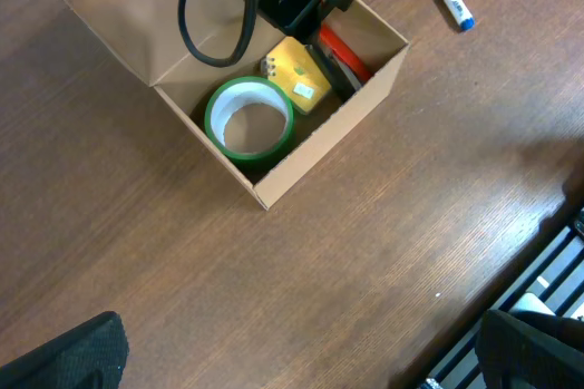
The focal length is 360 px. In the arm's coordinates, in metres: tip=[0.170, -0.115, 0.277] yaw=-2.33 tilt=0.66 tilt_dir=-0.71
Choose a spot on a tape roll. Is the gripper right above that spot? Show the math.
Tape roll: at (246, 90)
Going straight down, the gripper lands at: (315, 288)
Gap right in the picture ≈ -0.074 m
Gap up in the picture ≈ 0.206 m
Picture right, in the arm's axes = (cos(yaw), sin(yaw)) = (cos(-2.33), sin(-2.33)) = (-0.688, -0.725)
Picture up, in the arm's axes = (-sin(yaw), cos(yaw)) = (0.725, -0.688)
Move = gap right × picture right + gap up × picture up = -0.074 × (-0.688, -0.725) + 0.206 × (0.725, -0.688) = (0.200, -0.088) m
Goal = tip + move = (0.170, -0.115) + (0.200, -0.088) = (0.370, -0.203) m
Length of the move = √(0.200² + (-0.088)²) = 0.219 m
Lined up (within 0.02 m)? 0.219 ≥ 0.02, so no
